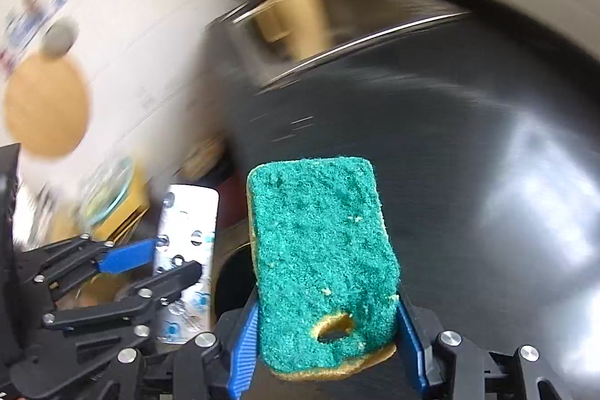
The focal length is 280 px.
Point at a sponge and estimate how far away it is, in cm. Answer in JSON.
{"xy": [323, 256], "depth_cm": 10.9}
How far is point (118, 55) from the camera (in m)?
0.638
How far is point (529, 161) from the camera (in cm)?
21.1
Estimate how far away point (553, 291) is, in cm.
16.0
